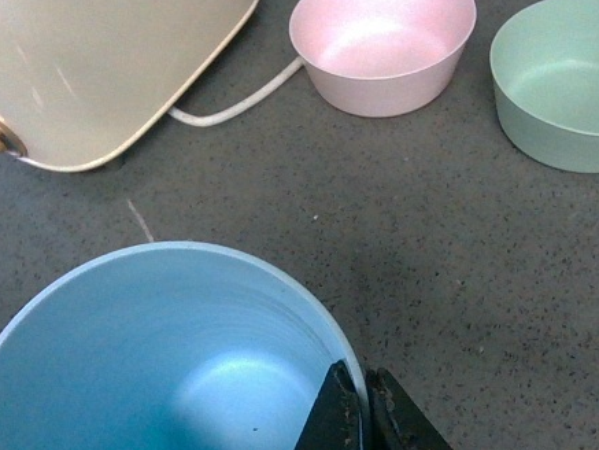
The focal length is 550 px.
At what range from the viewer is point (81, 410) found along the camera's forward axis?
0.432 feet

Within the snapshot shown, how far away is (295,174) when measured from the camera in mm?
353

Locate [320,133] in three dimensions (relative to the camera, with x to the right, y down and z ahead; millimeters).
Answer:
(14, -61, 369)

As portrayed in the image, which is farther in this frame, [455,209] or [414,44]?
[414,44]

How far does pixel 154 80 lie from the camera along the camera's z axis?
362 mm

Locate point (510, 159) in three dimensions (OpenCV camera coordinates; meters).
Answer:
(0.128, -0.039, 0.333)

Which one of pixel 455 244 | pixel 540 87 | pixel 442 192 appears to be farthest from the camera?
pixel 540 87

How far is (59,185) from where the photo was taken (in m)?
0.38

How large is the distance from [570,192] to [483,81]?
101 mm

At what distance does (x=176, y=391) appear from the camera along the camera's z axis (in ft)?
0.51

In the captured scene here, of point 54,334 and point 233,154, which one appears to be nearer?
point 54,334

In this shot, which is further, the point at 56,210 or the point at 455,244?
the point at 56,210

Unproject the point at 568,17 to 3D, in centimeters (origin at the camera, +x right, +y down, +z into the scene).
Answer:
(16.8, -12.9, 34.7)

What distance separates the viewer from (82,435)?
0.431 ft

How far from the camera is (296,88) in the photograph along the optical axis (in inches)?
15.60

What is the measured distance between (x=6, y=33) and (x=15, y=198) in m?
0.14

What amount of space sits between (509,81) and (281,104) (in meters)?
0.15

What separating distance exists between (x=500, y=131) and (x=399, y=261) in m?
0.11

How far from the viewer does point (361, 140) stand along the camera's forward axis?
1.182 ft

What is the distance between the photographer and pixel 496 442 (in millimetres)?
246

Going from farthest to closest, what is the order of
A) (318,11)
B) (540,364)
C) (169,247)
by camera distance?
(318,11) → (540,364) → (169,247)

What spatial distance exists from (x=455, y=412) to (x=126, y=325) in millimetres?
181

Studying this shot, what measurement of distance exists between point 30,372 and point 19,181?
0.31m
